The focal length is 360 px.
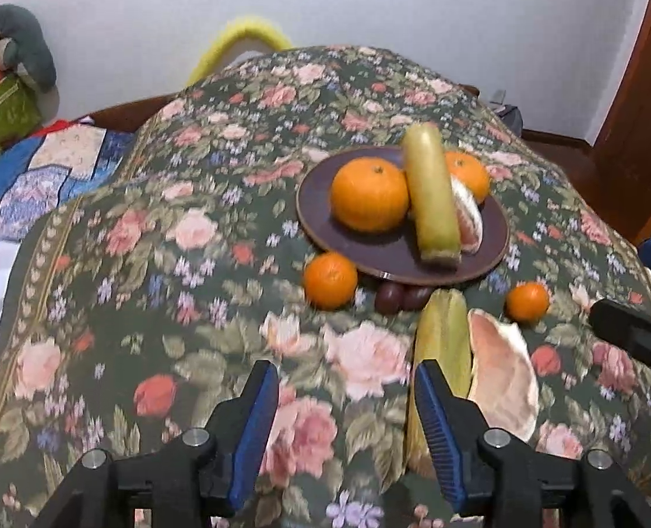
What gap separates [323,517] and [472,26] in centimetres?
180.2

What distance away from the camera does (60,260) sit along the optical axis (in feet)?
0.94

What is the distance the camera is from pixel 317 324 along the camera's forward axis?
9.36 inches

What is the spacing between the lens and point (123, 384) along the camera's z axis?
186 mm

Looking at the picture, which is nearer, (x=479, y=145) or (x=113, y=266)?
(x=113, y=266)

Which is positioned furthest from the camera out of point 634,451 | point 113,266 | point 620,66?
point 620,66

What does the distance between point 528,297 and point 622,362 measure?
0.12 m

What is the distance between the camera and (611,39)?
1267mm

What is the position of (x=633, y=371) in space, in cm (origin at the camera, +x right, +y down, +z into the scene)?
(25.9, 8.8, 20.9)

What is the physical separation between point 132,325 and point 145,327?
0.01m

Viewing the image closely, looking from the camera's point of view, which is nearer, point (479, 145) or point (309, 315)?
point (309, 315)

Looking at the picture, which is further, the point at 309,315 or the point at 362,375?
the point at 309,315

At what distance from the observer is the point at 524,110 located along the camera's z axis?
5.522 ft

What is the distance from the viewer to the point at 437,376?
0.325 ft

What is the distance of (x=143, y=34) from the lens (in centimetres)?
108.5

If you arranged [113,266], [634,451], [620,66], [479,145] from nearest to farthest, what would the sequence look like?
1. [634,451]
2. [113,266]
3. [479,145]
4. [620,66]

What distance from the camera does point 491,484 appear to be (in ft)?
0.19

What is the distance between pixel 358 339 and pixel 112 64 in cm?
156.6

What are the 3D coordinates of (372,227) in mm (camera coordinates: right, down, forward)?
(37, -29, 279)

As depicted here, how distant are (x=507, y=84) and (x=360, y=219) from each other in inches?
71.46

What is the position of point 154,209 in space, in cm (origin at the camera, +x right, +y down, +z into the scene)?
(-15.5, -5.0, 29.7)

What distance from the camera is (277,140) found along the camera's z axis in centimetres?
47.3

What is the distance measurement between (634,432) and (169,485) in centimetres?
28.7
